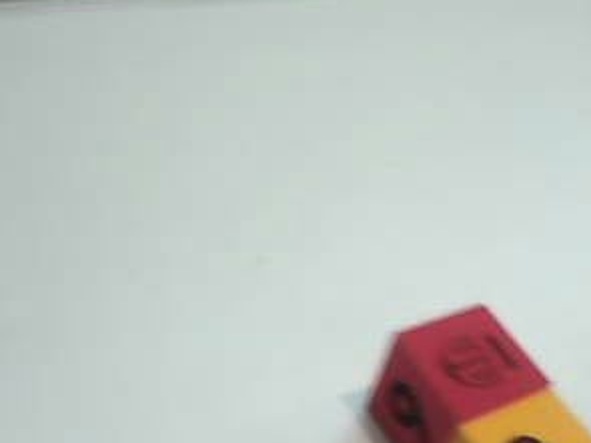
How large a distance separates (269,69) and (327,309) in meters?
0.228

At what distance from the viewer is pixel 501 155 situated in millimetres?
599

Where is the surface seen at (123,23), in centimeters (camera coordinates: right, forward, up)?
(-11.6, 63.5, 13.5)

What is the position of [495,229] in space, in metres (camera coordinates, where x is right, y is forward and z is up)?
(0.120, 0.536, -0.005)

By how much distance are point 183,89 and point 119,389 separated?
246 millimetres

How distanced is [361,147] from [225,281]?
16.0 cm

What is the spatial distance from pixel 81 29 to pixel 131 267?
0.753 ft

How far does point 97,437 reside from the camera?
37.7 cm

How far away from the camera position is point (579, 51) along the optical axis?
75.0cm

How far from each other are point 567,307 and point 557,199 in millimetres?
102

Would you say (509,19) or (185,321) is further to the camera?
(509,19)

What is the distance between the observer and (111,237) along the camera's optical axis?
46.7 centimetres

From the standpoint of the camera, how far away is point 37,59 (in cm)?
57.9

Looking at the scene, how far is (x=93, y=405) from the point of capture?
38.8cm

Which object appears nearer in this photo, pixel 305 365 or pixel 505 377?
pixel 505 377

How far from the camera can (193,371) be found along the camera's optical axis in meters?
0.411

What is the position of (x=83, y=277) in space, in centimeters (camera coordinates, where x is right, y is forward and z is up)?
(-10.1, 44.3, -2.7)

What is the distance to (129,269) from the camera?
0.452 m

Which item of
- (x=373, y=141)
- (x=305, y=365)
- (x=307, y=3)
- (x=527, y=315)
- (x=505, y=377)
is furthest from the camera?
(x=307, y=3)

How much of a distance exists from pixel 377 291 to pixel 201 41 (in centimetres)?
25.3

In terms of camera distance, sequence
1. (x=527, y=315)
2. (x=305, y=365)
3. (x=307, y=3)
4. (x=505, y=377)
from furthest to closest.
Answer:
1. (x=307, y=3)
2. (x=527, y=315)
3. (x=305, y=365)
4. (x=505, y=377)

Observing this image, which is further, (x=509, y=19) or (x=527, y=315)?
(x=509, y=19)

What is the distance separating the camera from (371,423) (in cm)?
40.6
